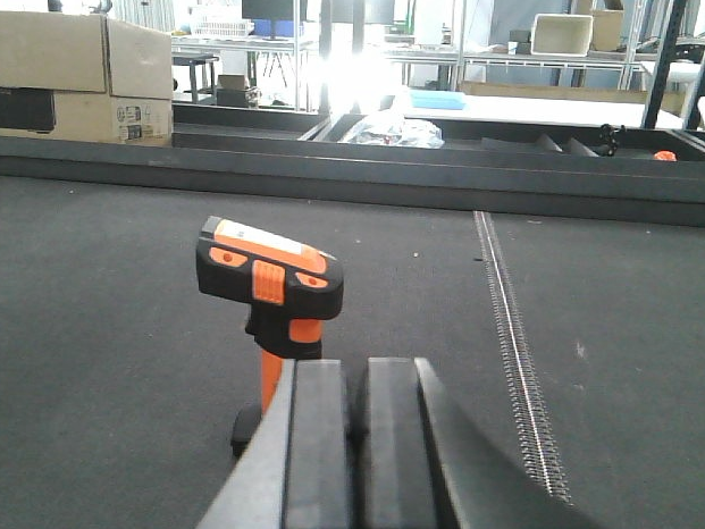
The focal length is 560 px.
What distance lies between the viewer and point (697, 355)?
1.962 ft

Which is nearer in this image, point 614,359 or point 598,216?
point 614,359

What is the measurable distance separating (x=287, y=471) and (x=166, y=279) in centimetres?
67.2

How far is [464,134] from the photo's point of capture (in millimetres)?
1980

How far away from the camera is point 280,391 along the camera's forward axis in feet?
0.34

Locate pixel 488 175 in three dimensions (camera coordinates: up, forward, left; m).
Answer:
(0.152, 0.955, -0.231)

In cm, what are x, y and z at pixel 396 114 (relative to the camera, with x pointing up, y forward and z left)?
(49.4, 184.0, -14.5)

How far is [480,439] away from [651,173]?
123.5 cm

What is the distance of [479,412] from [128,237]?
0.58 metres

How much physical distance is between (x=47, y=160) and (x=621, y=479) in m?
1.05

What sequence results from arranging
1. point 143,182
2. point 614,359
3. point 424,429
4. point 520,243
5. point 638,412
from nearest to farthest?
point 424,429
point 638,412
point 614,359
point 520,243
point 143,182

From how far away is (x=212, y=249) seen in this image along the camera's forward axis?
0.36 m

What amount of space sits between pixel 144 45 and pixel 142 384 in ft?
2.75

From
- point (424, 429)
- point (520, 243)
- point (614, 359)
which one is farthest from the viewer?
point (520, 243)

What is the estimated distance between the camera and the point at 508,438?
476 mm

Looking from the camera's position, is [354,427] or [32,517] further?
[32,517]

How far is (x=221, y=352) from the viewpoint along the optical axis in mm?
576

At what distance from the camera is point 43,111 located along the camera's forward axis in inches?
41.19

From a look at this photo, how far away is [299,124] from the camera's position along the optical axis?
1912mm

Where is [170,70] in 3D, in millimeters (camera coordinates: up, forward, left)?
(428, 1243, 401)

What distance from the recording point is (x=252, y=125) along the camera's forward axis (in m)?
1.96

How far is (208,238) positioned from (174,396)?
0.682 ft

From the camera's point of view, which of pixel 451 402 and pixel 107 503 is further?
pixel 107 503
